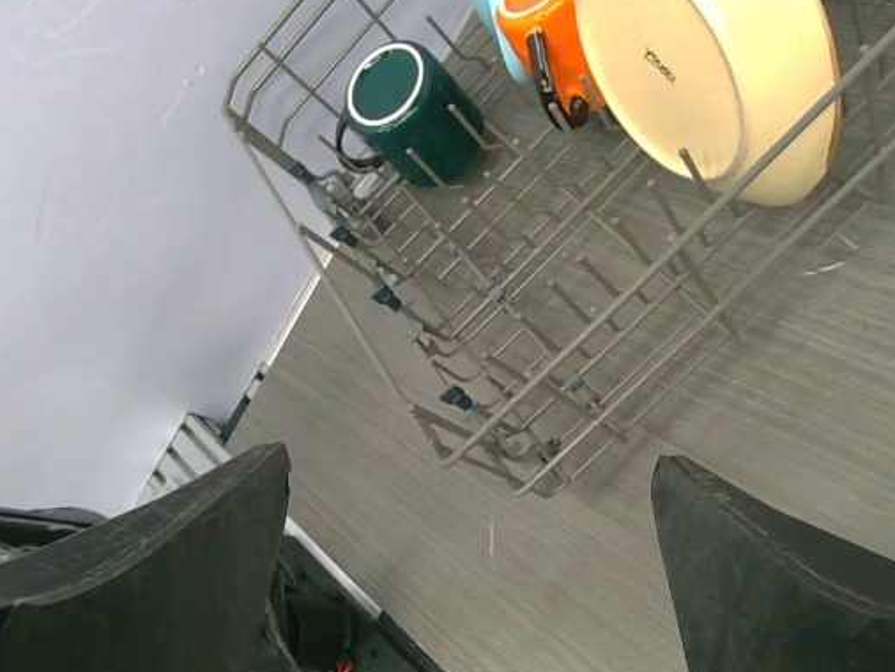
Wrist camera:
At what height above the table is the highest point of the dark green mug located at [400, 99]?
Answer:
0.124 m
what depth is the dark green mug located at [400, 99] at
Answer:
0.511 m
